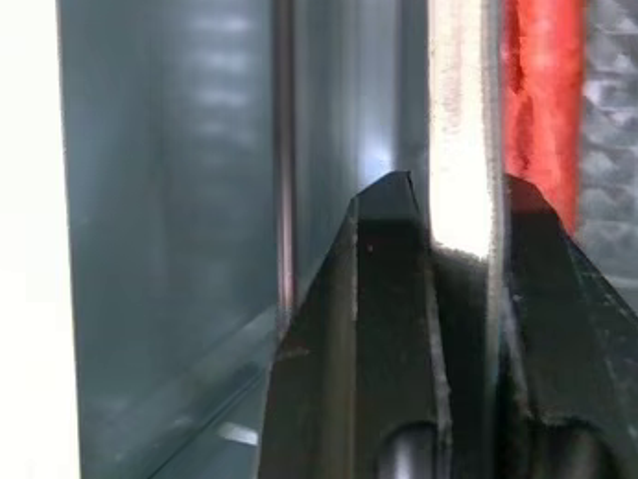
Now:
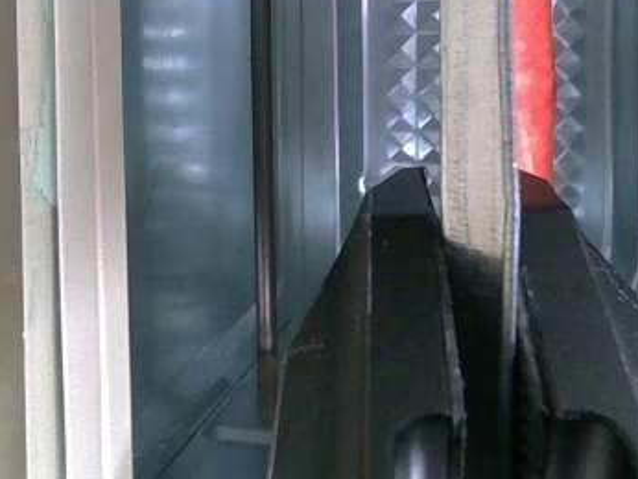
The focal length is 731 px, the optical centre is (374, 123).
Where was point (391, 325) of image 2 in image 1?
on the gripper
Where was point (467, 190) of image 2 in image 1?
moved
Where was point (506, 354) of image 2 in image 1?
on the gripper
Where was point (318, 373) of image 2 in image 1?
on the gripper
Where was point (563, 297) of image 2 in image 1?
on the gripper
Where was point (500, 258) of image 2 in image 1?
on the gripper
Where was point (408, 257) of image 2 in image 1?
on the gripper
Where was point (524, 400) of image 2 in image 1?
on the gripper
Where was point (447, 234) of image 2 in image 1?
on the gripper
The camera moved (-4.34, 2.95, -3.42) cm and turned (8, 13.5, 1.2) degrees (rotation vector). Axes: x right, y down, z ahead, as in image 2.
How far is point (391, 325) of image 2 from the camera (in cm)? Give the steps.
In image 1: it moves with the camera, so can't triangulate
Estimated depth ≈ 6.1 cm
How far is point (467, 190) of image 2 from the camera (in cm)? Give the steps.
In image 1: it moved, so can't triangulate
Estimated depth ≈ 6.7 cm
